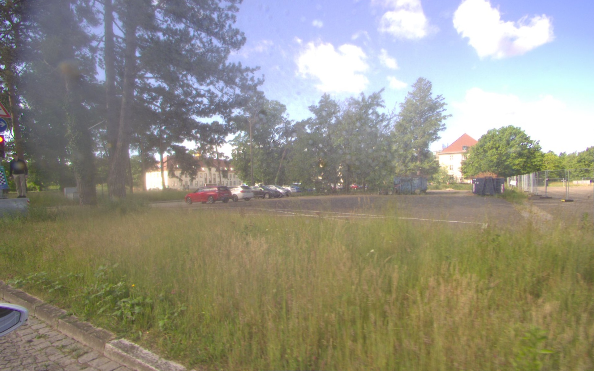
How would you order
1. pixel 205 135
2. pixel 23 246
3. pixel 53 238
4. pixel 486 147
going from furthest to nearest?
pixel 486 147
pixel 205 135
pixel 53 238
pixel 23 246

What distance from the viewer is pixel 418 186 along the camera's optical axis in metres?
30.1

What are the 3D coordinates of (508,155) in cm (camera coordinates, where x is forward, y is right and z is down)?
(6522, 4533, -747)

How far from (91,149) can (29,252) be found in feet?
35.0

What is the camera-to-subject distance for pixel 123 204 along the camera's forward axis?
12.6 m

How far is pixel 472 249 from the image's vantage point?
15.4 feet

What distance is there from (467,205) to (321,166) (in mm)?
19455

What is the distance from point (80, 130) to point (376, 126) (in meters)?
23.5

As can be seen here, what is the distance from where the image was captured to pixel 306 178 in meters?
34.0

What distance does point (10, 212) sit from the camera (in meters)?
10.6

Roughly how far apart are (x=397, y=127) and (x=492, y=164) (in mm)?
45919

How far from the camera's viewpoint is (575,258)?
3.58m

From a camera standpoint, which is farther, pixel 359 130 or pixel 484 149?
pixel 484 149

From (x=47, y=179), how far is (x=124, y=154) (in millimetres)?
33615

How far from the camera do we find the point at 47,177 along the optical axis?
1498 inches

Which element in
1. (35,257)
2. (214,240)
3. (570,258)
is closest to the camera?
(570,258)

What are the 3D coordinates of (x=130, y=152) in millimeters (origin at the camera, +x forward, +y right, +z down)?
(15589, -8590, -1907)

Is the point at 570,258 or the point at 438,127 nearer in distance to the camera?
the point at 570,258

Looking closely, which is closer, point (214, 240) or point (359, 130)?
point (214, 240)

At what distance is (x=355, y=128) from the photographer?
31.6 metres

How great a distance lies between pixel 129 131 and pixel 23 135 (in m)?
24.6

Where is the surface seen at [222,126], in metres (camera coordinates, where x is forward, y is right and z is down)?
(19.08, -4.68, -3.88)

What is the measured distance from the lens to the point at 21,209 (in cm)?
1076
